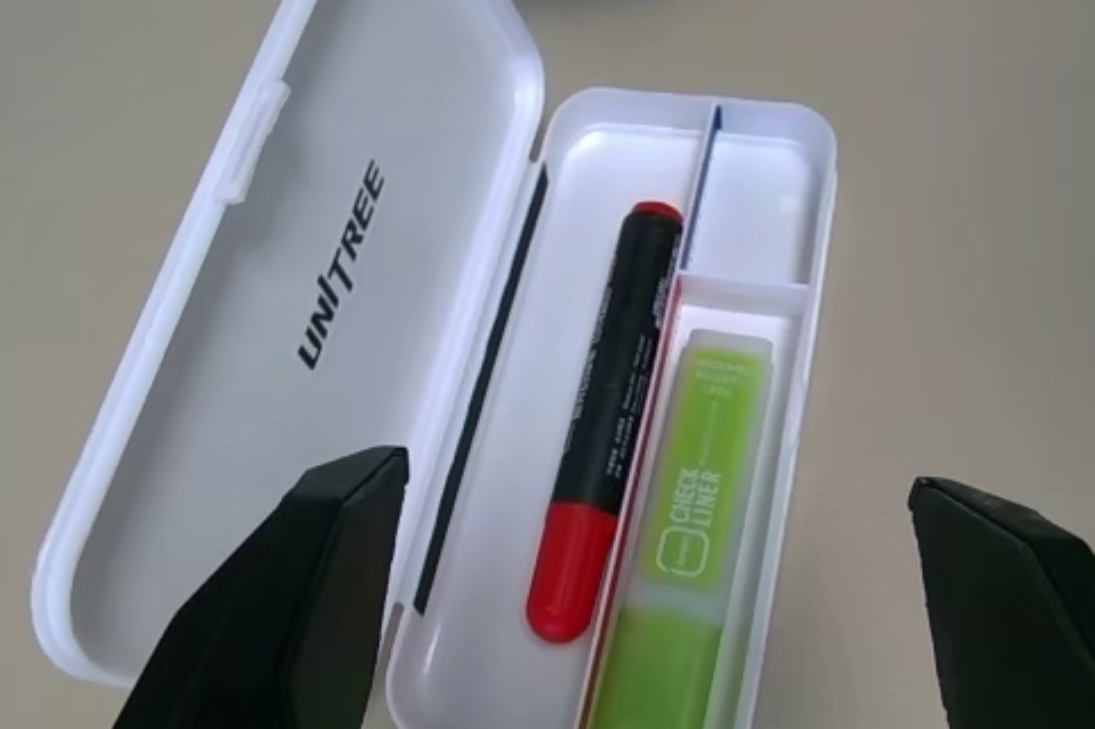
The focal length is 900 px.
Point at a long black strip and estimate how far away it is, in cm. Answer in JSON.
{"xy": [532, 219], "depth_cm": 27.1}
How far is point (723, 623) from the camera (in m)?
0.22
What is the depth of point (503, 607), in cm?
22.9
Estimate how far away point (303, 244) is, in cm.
20.0
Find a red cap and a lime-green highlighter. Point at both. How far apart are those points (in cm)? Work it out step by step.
Red cap: pixel (578, 541), depth ≈ 22.4 cm
Lime-green highlighter: pixel (657, 671), depth ≈ 21.2 cm
Offset in the image plane ≈ 3.5 cm
Depth offset = 22.4 - 21.2 = 1.2 cm
Straight-line distance = √(offset in the image plane² + depth offset²) = √(3.5² + 1.2²) = 3.7 cm
